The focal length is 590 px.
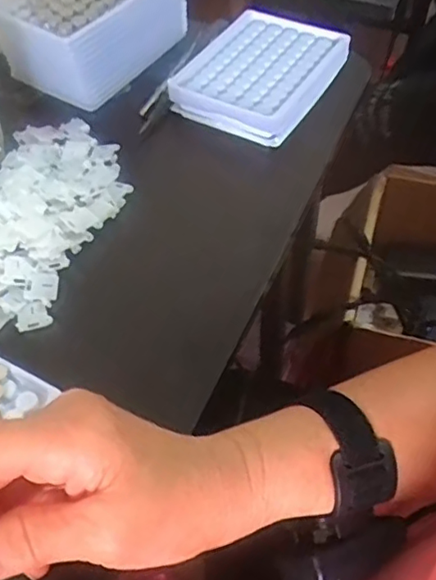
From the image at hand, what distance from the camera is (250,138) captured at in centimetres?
44.5

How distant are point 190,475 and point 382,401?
0.12 m

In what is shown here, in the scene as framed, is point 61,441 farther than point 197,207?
No

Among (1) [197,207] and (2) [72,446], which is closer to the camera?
(2) [72,446]

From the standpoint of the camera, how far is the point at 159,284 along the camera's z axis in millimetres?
574

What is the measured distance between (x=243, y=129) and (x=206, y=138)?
0.131ft

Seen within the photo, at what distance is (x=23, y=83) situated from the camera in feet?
1.65

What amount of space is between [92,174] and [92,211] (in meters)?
0.04

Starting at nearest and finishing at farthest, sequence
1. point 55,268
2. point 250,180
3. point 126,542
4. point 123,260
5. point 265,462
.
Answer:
point 126,542 → point 265,462 → point 55,268 → point 250,180 → point 123,260

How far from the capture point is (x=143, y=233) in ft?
1.79

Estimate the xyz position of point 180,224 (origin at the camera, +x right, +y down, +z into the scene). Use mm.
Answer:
(-34, -59, 530)

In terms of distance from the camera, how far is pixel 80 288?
22.86 inches

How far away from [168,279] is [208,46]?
0.21 metres

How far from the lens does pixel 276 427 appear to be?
0.949 feet

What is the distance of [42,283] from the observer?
14.79 inches

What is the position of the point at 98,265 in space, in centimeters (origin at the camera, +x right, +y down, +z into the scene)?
(-11.5, -2.4, 56.9)

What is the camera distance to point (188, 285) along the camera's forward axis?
0.57m

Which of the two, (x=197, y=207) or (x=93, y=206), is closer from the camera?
(x=93, y=206)

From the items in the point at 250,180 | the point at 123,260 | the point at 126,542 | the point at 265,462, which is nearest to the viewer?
the point at 126,542

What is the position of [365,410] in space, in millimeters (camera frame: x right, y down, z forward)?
(76, 62, 304)

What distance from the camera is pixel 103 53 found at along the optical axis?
44.7cm

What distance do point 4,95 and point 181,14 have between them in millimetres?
166

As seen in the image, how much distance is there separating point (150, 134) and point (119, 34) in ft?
0.26
